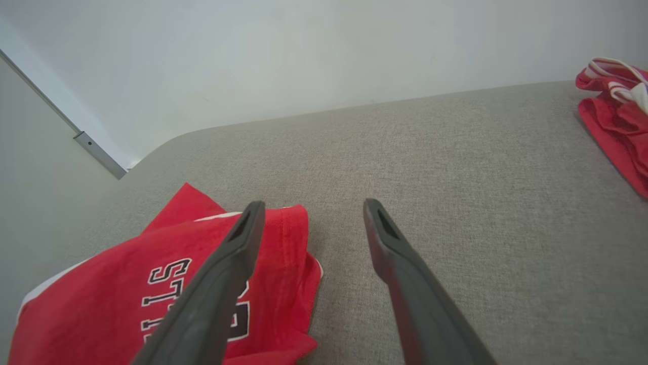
Query: How much distance separates the camera from point 269,321 in meters?
Result: 0.135 m
Query: Which of these two is further from the camera: point 427,318, the garment located at 167,284?
Result: the garment located at 167,284
Query: need distance point 269,321 to the garment located at 167,284
Use meters.
Result: 0.059 m
Query: Tell me if point 349,104 is nearer to the camera than 0.2 m.
Result: no
Query: please estimate depth for point 255,110
Use meters.
Result: 0.611 m
Query: Please determine how far apart point 349,104 and point 255,110 are. Use meters.
Result: 0.238 m
